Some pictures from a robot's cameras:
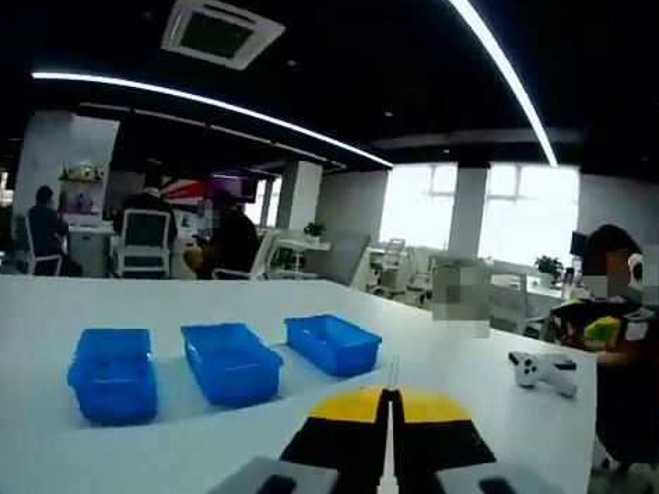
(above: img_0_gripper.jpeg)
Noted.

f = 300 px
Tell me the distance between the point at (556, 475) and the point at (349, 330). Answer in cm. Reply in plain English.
The point at (556, 475) and the point at (349, 330) are 46.7 cm apart.
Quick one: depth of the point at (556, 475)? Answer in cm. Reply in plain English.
The z-distance from the camera to the point at (556, 475) is 18.0 cm.
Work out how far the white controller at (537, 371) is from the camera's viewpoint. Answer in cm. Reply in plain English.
Along the camera's viewing axis, the white controller at (537, 371) is 40.4 cm out.
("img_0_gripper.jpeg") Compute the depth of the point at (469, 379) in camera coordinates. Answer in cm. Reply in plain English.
The point at (469, 379) has a depth from the camera of 46.0 cm.
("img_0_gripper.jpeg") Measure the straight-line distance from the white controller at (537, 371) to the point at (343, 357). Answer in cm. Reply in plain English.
As the crow flies, the white controller at (537, 371) to the point at (343, 357) is 36.1 cm.
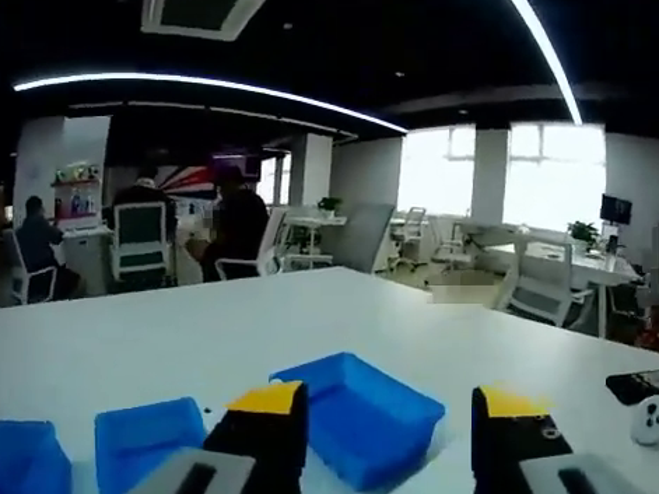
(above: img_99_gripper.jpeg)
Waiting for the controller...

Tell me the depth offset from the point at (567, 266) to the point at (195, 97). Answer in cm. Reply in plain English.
The camera's distance to the point at (195, 97) is greater than its distance to the point at (567, 266) by 262.3 cm.
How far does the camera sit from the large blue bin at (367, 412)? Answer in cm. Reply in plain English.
The z-distance from the camera to the large blue bin at (367, 412) is 32.1 cm.
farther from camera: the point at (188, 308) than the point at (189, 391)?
yep
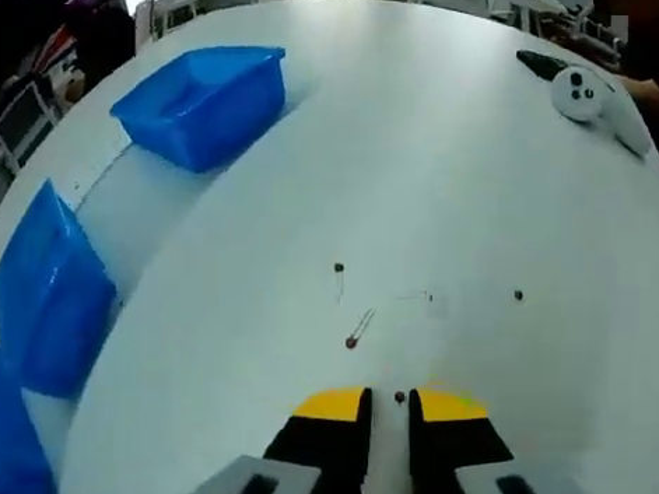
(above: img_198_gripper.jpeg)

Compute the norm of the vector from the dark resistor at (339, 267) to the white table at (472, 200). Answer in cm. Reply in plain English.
Measured point to point, the dark resistor at (339, 267) and the white table at (472, 200) are 9.3 cm apart.
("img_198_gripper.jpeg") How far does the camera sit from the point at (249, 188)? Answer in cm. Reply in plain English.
The z-distance from the camera to the point at (249, 188) is 19.5 cm.
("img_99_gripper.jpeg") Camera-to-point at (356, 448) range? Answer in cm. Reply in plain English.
From the lens, the point at (356, 448) is about 25.9 cm away.
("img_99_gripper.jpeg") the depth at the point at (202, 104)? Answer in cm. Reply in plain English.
Seen from the camera, the point at (202, 104) lies at a depth of 412.5 cm.
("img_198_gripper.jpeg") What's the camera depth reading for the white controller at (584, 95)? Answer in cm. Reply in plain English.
The white controller at (584, 95) is at a depth of 18.8 cm.
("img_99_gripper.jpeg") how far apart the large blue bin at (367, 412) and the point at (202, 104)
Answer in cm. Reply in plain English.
Going straight from the large blue bin at (367, 412) to the point at (202, 104) covers 506.7 cm.
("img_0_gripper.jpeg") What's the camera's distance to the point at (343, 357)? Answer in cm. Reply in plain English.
The point at (343, 357) has a depth from the camera of 46.5 cm.
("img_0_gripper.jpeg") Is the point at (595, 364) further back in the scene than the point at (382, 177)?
nope
